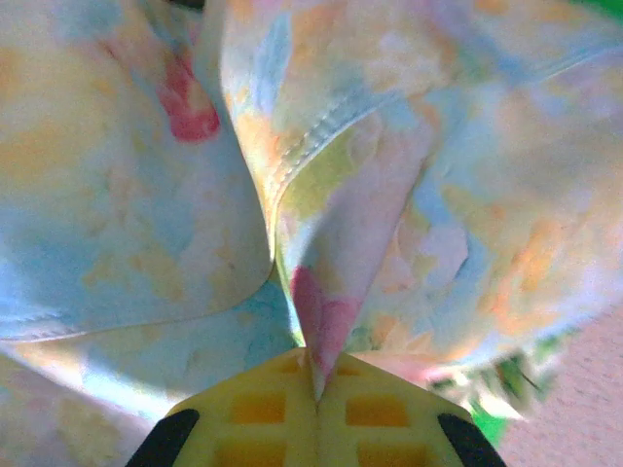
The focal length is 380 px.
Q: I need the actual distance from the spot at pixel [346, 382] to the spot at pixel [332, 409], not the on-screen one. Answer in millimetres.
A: 9
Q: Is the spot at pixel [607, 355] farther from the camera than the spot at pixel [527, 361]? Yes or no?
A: Yes
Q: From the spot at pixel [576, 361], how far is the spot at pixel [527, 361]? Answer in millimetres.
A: 196
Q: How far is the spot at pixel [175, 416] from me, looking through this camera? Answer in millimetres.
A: 62
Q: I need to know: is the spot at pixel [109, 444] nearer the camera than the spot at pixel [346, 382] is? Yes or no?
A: No
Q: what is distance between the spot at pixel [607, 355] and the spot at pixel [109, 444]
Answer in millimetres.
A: 370
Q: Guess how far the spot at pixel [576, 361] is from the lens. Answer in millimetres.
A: 297
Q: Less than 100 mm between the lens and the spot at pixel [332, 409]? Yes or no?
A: Yes
